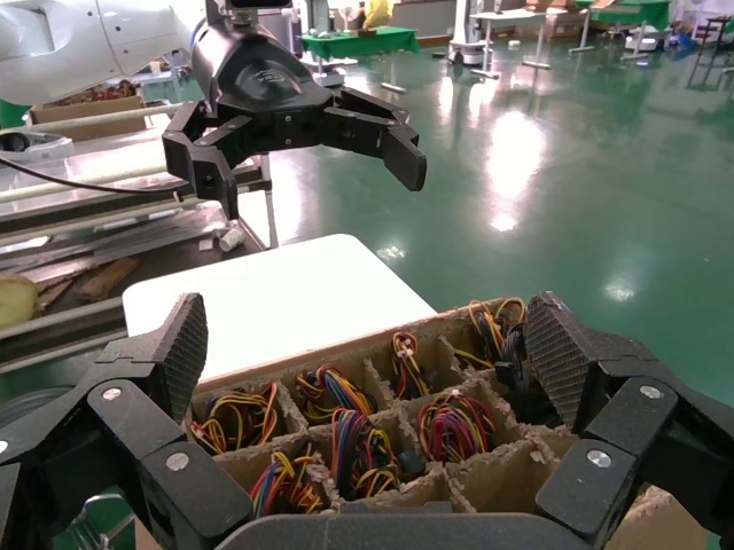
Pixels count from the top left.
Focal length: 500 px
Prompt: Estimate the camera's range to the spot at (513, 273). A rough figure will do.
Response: 8 feet

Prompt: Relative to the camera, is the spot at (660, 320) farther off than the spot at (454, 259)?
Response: no

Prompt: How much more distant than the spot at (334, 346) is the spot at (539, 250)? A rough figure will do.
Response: 7 feet

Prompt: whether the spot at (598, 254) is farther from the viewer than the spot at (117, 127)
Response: yes

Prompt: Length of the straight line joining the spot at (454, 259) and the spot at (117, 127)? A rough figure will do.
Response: 5 feet

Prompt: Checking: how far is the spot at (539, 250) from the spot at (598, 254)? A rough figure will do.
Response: 1 foot

